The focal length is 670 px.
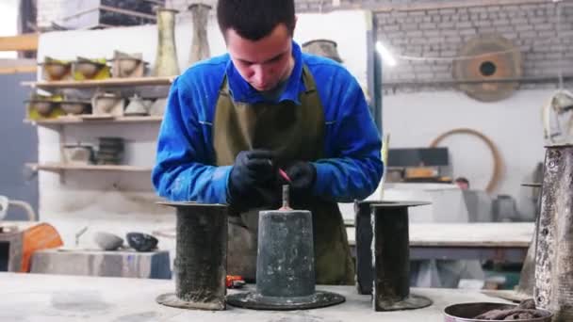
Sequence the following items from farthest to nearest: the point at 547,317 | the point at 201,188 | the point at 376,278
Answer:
the point at 201,188, the point at 376,278, the point at 547,317

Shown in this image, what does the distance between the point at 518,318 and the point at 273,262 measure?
53 cm

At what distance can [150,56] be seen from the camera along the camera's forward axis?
5.38 m

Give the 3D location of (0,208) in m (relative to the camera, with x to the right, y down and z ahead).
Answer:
(-1.65, 0.27, 3.85)

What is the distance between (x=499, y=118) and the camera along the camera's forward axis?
9.05m

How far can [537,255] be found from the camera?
1.21 meters

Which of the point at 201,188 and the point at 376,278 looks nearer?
the point at 376,278

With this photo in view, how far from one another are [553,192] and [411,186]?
437 cm

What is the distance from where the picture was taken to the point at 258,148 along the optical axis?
67.6 inches

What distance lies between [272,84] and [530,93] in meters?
8.01

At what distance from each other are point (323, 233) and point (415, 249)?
170 cm

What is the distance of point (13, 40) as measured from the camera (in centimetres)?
638

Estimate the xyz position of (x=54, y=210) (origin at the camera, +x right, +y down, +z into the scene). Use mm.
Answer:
(-1955, 416, 5613)

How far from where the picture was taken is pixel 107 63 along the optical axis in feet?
17.7

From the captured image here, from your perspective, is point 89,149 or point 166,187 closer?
point 166,187

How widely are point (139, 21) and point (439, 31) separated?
458 cm

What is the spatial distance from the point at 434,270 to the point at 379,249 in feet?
8.61

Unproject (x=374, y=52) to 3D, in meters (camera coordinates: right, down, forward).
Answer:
(0.64, -0.80, 4.88)

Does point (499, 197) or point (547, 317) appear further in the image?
point (499, 197)

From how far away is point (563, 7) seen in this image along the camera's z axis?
871 cm

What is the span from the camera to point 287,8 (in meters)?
1.53

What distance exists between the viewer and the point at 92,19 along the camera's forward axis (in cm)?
561

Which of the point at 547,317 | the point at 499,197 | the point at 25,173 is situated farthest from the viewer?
the point at 499,197
